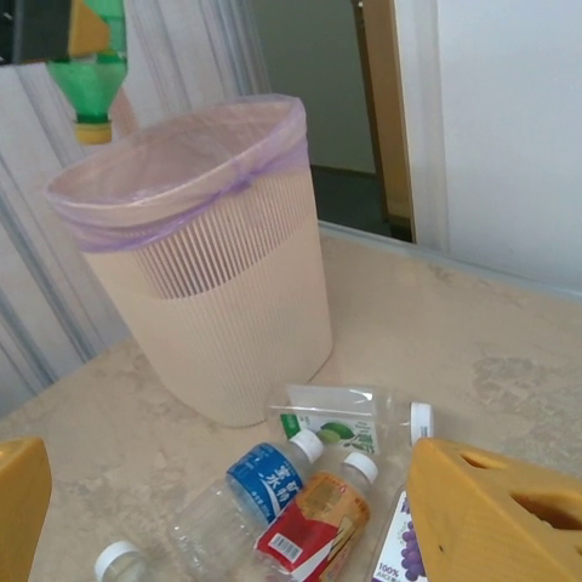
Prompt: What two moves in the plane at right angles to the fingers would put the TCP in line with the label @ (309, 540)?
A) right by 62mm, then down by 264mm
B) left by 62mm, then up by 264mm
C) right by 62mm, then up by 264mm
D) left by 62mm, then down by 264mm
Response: A)

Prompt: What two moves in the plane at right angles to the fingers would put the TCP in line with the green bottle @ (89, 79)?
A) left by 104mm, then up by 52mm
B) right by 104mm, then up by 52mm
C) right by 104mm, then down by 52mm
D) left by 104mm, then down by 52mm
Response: A)

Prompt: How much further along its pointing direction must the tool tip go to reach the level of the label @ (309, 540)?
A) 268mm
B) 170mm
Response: B)

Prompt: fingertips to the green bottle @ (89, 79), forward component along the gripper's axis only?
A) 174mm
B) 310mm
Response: B)

